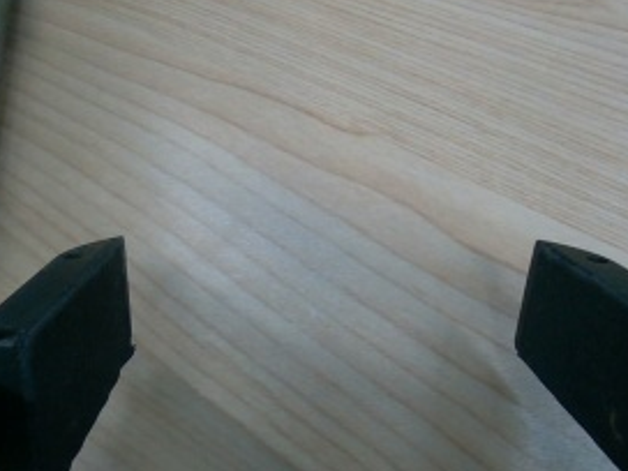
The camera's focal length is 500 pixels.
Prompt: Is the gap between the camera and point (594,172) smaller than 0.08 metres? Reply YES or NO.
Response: NO.

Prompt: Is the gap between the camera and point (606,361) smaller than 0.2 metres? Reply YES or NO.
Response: YES.

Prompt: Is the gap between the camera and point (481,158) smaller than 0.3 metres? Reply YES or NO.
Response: YES.

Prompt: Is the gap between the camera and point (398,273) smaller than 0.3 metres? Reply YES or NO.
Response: YES.

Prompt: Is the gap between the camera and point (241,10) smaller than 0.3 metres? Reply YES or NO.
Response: YES.

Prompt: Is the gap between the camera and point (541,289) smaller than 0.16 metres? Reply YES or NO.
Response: YES.

